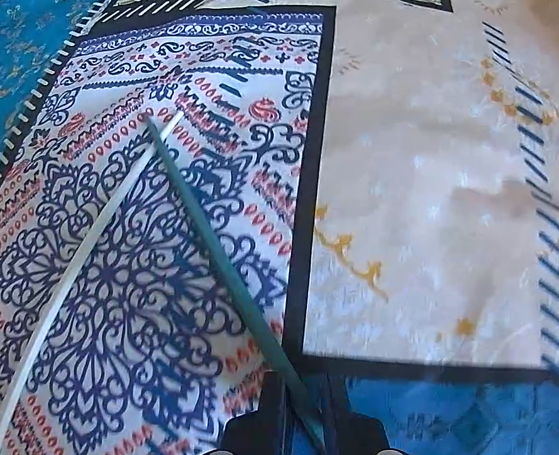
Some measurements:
How far back from the lens is point [486, 98], in inches? Depth: 6.5 in.
How far back from the lens is point [405, 444], in inches? Depth: 4.3 in.
How far back from the lens is point [517, 33], in inches? Depth: 7.7 in.
How far back from the lens is point [210, 307], in inches? Depth: 5.4 in.
How far back from the lens is point [494, 80], in inches? Depth: 6.4 in.
How far back from the lens is point [499, 362], in inches? Depth: 4.6 in.
